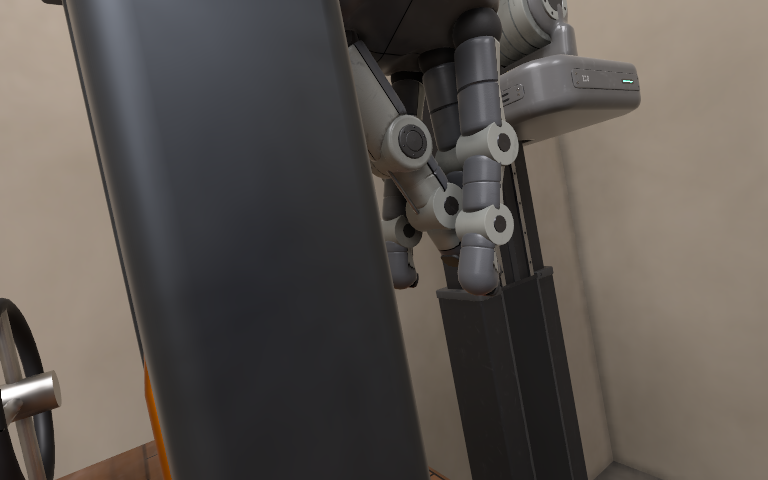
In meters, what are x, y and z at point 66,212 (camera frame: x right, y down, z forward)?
(-0.549, -0.048, 0.696)

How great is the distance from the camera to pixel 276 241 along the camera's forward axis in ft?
0.29

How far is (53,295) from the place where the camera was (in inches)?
26.73

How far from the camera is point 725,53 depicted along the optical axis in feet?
3.54

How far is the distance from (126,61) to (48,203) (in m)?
0.80

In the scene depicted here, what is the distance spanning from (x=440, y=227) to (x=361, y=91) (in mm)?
82

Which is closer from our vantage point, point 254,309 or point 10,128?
point 254,309

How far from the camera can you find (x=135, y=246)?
76mm

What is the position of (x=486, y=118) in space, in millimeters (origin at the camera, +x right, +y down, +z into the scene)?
(51, -61, 201)

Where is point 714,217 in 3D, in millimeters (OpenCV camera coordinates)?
(956, -65, 1165)

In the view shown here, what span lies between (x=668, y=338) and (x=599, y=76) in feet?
3.62

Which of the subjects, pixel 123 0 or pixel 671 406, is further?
pixel 671 406

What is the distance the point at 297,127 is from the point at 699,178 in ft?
4.74

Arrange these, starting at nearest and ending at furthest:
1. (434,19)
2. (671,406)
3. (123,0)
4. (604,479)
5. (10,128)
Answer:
(123,0), (434,19), (10,128), (671,406), (604,479)

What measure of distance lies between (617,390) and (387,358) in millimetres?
1731

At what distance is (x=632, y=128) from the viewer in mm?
1298

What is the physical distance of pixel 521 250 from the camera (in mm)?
804

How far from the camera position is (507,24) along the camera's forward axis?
642mm

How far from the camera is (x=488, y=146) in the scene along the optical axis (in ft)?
0.65

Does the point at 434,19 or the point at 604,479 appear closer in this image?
the point at 434,19

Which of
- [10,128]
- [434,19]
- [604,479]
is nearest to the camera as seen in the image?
[434,19]

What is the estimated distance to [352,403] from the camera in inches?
3.72

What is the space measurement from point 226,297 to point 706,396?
165.0cm
